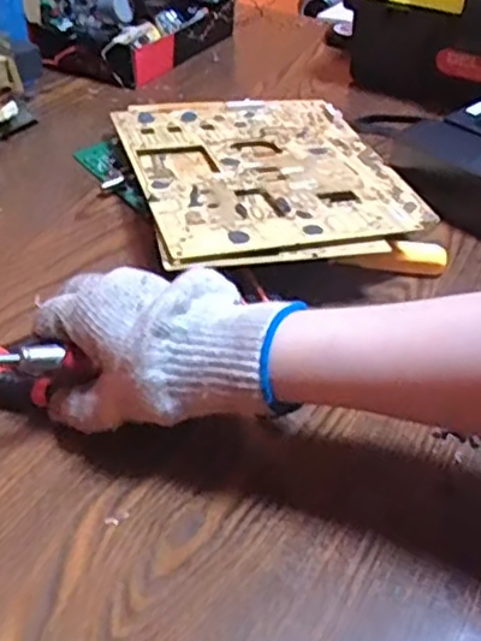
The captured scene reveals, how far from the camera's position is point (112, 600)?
0.340 metres

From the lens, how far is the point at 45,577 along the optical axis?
34.8cm

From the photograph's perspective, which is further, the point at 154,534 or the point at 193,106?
the point at 193,106

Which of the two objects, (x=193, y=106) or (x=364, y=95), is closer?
(x=193, y=106)

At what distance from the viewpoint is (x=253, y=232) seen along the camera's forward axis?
1.551ft

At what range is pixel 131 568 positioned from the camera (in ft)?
1.152

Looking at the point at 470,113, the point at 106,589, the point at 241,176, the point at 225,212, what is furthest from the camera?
the point at 470,113

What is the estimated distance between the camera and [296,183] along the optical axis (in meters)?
0.537

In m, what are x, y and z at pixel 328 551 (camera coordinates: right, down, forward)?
(0.041, 0.107, 0.357)

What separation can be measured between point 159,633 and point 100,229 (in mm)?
316

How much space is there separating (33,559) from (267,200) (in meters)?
0.280

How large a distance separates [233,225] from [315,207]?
2.53 inches

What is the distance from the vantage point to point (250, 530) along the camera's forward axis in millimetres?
366

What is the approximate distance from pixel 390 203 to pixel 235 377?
231 mm

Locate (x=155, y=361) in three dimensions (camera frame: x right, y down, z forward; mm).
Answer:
(-40, 19, 355)

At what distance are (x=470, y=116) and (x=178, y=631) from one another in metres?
0.457

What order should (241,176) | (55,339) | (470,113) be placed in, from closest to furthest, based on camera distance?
(55,339)
(241,176)
(470,113)

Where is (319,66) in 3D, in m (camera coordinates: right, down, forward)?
(0.086, -0.277, 0.798)

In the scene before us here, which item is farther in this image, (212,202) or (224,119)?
(224,119)

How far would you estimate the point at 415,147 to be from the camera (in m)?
0.571

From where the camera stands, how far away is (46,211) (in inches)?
22.98

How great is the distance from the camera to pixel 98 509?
0.375 meters

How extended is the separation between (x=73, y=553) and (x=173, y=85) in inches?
20.83
